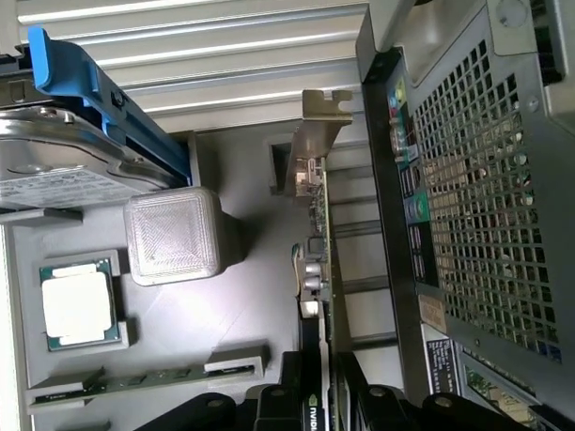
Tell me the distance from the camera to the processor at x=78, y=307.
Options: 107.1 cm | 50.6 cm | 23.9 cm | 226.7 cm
23.9 cm

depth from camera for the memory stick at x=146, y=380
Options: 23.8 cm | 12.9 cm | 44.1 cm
23.8 cm

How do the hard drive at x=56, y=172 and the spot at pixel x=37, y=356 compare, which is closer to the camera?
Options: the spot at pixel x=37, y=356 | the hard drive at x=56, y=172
the hard drive at x=56, y=172

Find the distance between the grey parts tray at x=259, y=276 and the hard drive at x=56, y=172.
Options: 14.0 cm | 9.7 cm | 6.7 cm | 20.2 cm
14.0 cm

